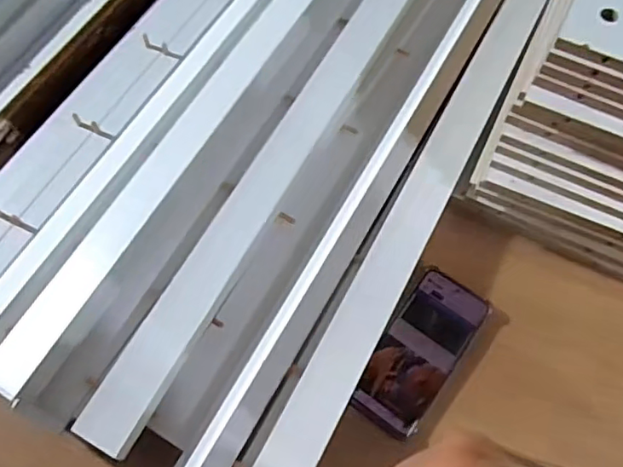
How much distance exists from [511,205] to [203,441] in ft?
1.221

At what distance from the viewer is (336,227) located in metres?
0.571

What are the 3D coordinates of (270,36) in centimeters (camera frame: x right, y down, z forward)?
(-4.5, -21.7, 62.1)

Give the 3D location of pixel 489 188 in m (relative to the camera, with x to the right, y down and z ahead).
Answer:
(0.176, -0.045, 0.568)

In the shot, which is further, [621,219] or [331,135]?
[331,135]

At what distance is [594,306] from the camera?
609 millimetres

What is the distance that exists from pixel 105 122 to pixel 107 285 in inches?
8.38

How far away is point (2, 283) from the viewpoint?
0.547m

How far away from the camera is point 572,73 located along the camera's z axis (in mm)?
466

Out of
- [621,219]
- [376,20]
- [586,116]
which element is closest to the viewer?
[586,116]

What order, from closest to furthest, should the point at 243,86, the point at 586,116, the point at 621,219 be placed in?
the point at 586,116, the point at 621,219, the point at 243,86

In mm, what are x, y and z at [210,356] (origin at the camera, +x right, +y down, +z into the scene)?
(-96, 117, 543)

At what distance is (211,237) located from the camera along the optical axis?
0.544 m

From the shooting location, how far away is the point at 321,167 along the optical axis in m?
0.606

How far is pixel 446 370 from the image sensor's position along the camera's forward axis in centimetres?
56.6

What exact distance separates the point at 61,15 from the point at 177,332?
1.479 feet

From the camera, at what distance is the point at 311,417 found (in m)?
0.499

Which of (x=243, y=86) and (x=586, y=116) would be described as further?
(x=243, y=86)

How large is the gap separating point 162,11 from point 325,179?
0.318 metres

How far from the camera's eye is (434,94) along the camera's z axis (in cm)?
64.1

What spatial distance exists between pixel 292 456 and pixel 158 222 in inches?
9.61

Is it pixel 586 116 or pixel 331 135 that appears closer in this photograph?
pixel 586 116

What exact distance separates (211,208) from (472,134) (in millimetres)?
296
